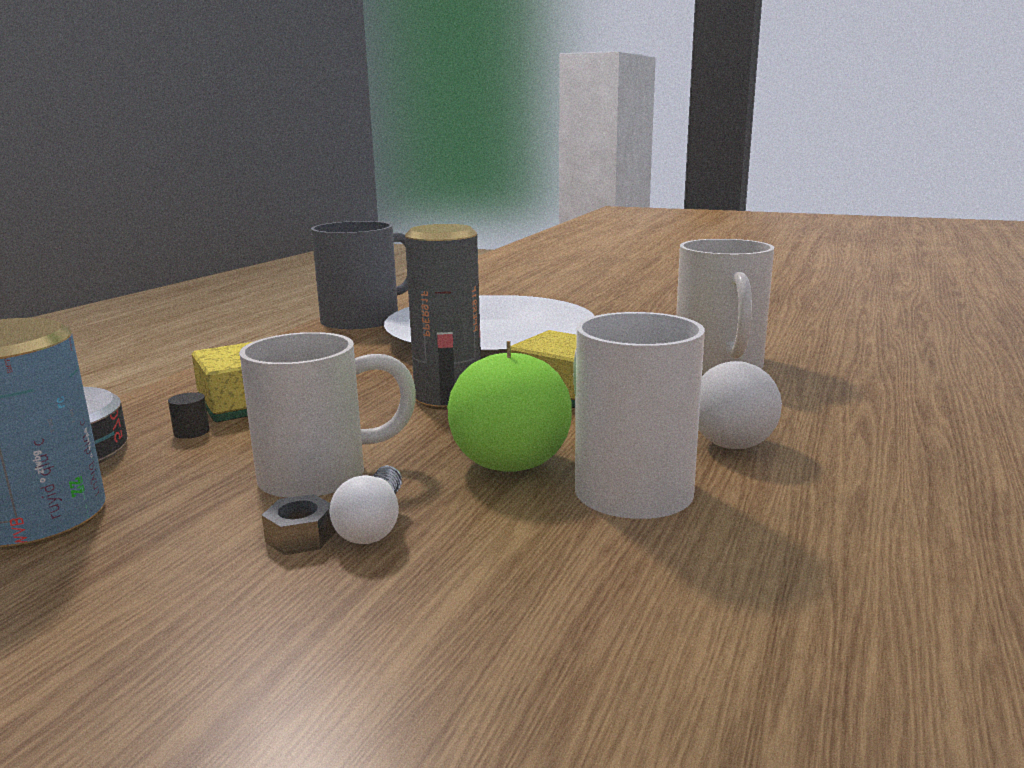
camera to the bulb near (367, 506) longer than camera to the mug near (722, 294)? no
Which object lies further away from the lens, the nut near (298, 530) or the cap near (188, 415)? the cap
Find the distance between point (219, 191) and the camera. about 191.5 inches
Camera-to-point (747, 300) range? about 24.5 inches
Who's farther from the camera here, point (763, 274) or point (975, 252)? point (975, 252)
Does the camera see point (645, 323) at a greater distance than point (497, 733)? yes
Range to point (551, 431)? about 18.9 inches
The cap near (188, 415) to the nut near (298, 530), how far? about 7.7 inches
